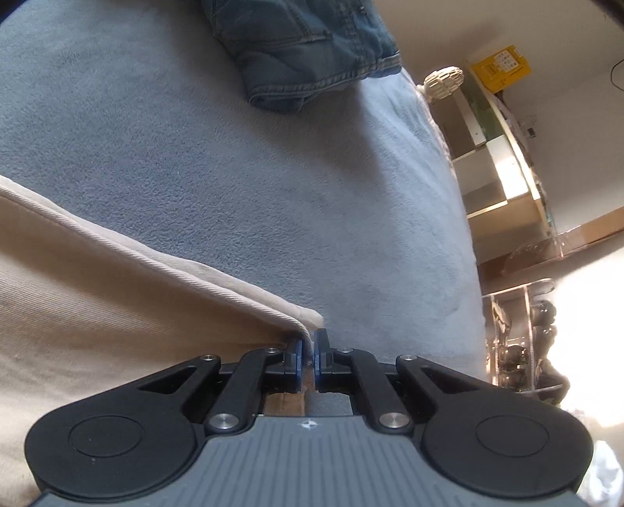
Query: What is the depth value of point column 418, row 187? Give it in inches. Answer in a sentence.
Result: Looking through the camera, point column 418, row 187 is about 14.9 inches away.
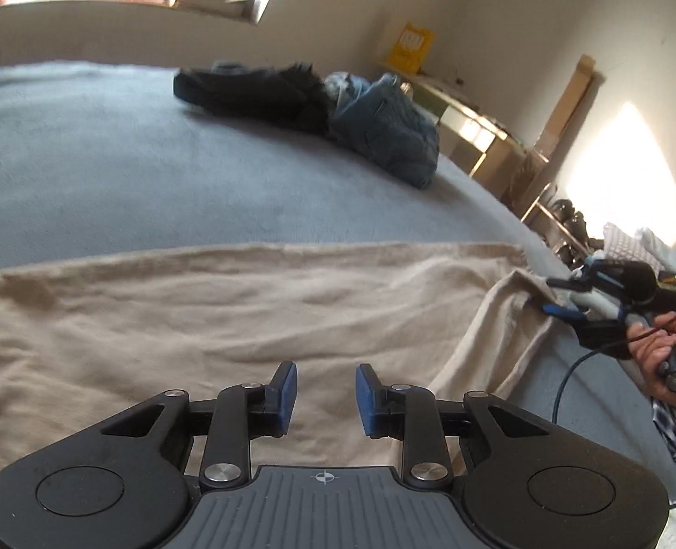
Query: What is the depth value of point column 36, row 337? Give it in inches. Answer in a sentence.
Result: Looking through the camera, point column 36, row 337 is about 5.4 inches away.
